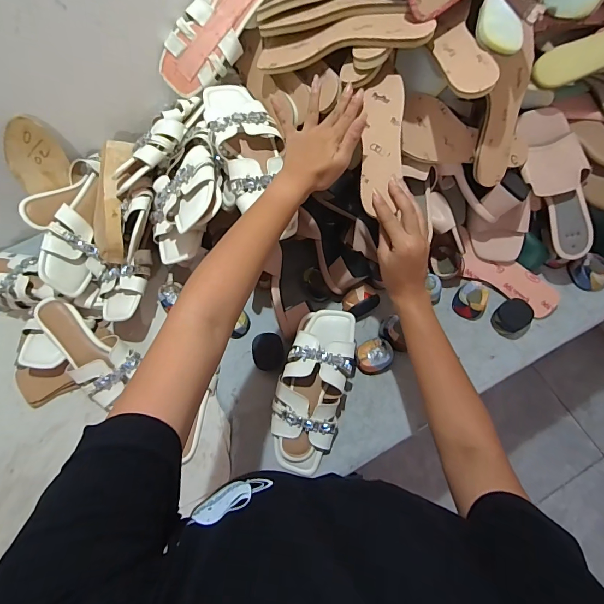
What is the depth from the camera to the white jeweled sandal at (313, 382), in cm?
57.1
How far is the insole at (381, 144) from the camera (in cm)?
46.1
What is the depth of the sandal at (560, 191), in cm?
58.8
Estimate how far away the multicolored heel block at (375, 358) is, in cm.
61.7
